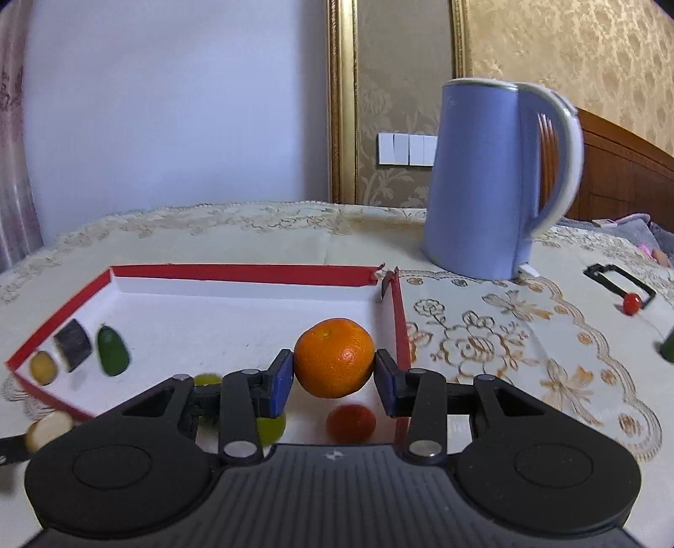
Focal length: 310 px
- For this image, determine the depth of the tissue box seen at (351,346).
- I can't answer that: there isn't a tissue box in the photo.
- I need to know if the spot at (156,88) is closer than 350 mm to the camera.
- no
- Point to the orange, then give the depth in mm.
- (334,357), 123 mm
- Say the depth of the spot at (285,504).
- As far as I can tell, the spot at (285,504) is 42 mm from the camera.
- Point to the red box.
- (236,274)
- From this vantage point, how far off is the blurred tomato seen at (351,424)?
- The distance from the camera to the blurred tomato seen at (351,424) is 152 mm.
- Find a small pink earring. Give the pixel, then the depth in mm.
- I don't see the small pink earring anywhere in the frame.
